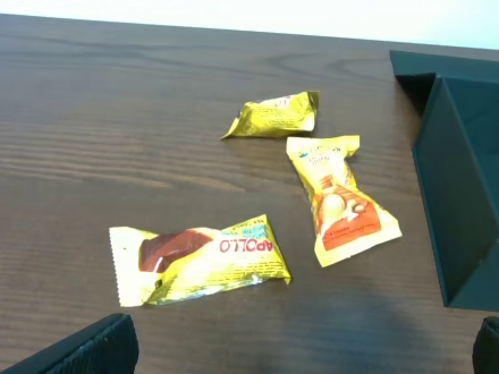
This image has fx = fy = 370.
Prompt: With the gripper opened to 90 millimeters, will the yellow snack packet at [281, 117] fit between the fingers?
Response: yes

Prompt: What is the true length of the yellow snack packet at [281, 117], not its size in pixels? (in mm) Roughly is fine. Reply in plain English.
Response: My estimate is 86 millimeters.

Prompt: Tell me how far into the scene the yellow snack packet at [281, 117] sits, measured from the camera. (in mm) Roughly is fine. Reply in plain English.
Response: Somewhere near 359 millimeters.

